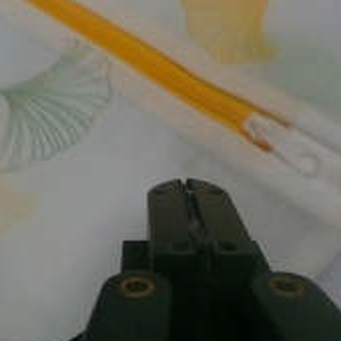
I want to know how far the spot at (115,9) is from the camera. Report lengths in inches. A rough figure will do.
6 inches
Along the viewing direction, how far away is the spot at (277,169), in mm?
129 millimeters
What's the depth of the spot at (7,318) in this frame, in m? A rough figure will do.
0.12 meters
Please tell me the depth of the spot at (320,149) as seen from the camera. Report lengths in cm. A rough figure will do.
13 centimeters
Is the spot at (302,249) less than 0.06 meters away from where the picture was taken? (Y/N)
N
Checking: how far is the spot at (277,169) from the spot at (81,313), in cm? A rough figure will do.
7 centimeters
